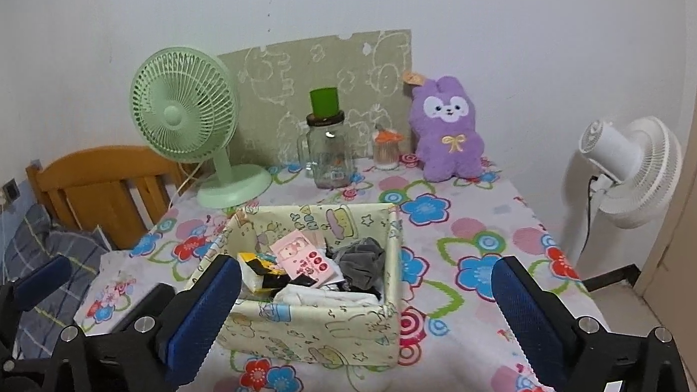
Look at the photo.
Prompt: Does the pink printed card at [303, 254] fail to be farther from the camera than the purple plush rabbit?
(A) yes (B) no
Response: (A) yes

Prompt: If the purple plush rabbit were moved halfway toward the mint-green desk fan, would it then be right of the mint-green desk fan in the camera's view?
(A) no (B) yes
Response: (B) yes

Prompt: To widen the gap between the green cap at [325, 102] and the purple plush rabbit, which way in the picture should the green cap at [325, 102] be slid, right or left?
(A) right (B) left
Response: (B) left

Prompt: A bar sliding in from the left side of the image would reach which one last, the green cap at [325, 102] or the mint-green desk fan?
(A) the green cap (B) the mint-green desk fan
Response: (A) the green cap

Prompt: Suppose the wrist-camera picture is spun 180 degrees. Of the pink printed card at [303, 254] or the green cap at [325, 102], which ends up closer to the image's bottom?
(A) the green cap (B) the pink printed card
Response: (A) the green cap

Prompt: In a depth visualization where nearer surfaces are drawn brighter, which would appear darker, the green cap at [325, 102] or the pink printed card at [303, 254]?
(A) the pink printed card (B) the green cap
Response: (B) the green cap

